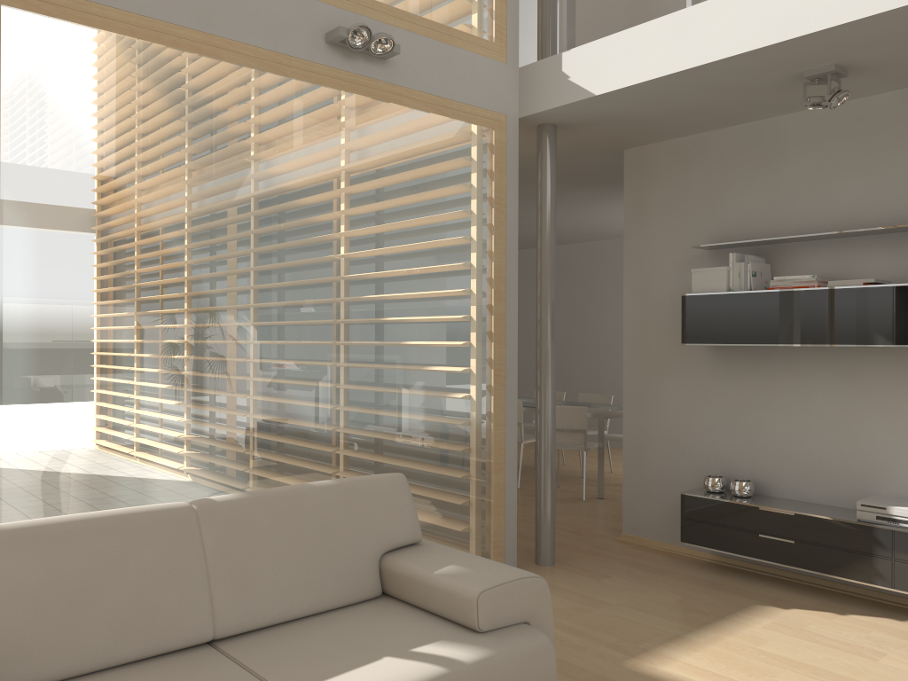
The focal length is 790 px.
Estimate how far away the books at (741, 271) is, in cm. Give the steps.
Edge pixels: (739, 253), (739, 291)
True size ≈ 22.6 cm
Size in the image = 291 - 253 = 38 px
Depth = focal length · true size / size in the image = 790 · 22.6 / 38 = 469.8 cm
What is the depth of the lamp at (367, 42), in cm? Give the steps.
Edge pixels: (330, 31), (399, 53)
True size ≈ 35.7 cm
Size in the image = √((399 - 330)² + (53 - 31)²) = 72 px
Depth = focal length · true size / size in the image = 790 · 35.7 / 72 = 391.7 cm
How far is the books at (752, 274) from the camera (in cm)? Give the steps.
Edge pixels: (754, 255), (753, 290)
True size ≈ 20.1 cm
Size in the image = √((754 - 753)² + (290 - 255)²) = 35 px
Depth = focal length · true size / size in the image = 790 · 20.1 / 35 = 453.7 cm
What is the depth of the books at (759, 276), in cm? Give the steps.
Edge pixels: (759, 262), (759, 290)
True size ≈ 16.0 cm
Size in the image = 290 - 262 = 28 px
Depth = focal length · true size / size in the image = 790 · 16.0 / 28 = 451.4 cm
